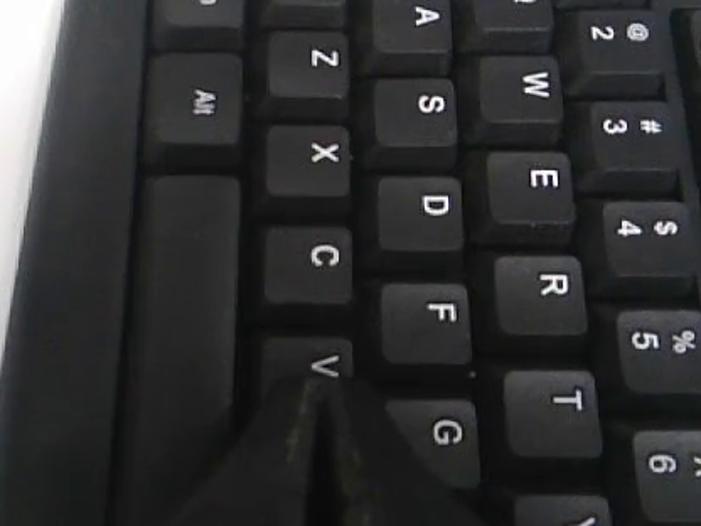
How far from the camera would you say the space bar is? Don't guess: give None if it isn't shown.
Its depth is about 5.1 inches.
